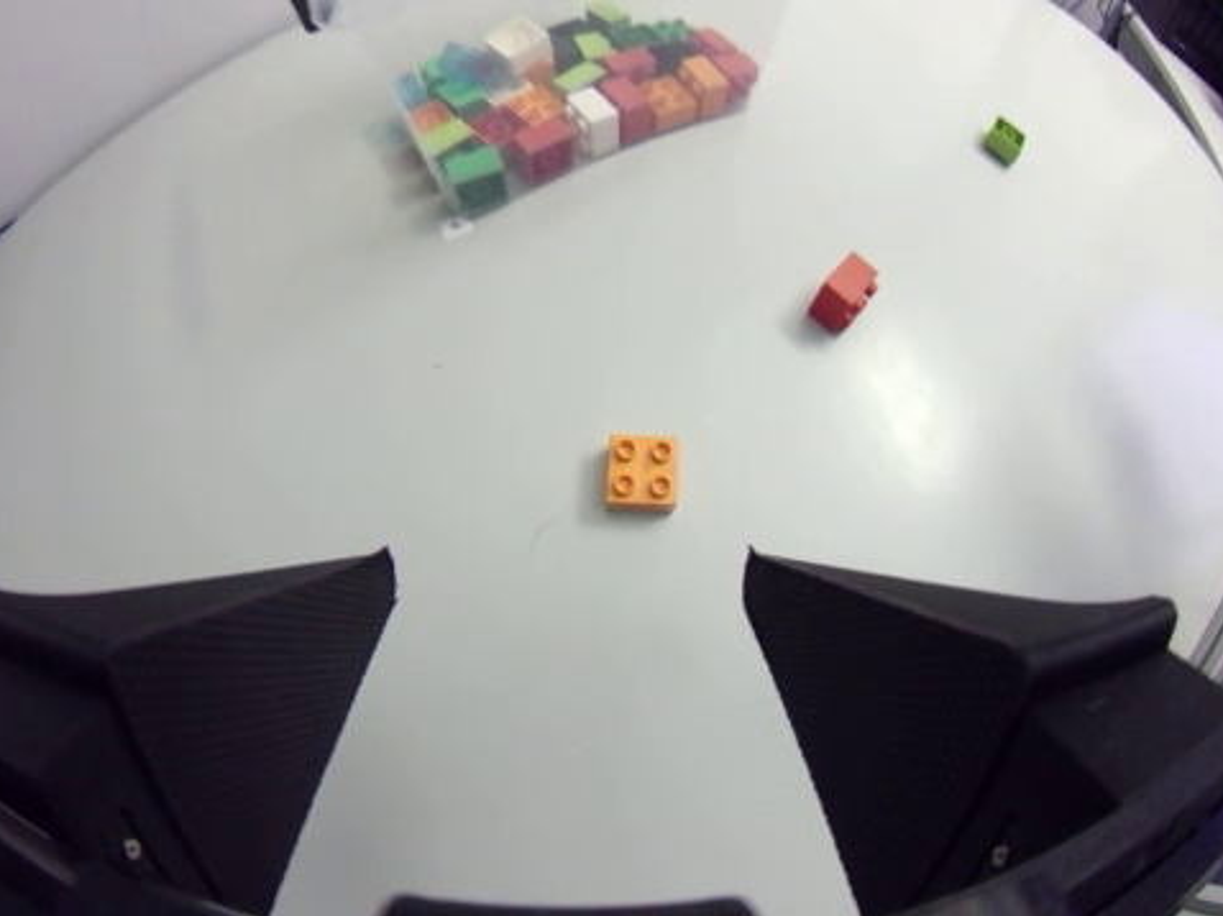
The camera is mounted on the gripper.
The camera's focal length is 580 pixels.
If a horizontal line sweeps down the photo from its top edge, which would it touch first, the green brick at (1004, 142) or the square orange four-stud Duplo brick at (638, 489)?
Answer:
the green brick
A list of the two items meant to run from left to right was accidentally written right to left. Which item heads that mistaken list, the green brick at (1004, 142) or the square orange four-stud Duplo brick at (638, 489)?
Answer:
the green brick
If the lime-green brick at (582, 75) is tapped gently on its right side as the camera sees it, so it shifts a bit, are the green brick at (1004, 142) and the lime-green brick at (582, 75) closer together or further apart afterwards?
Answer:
further apart
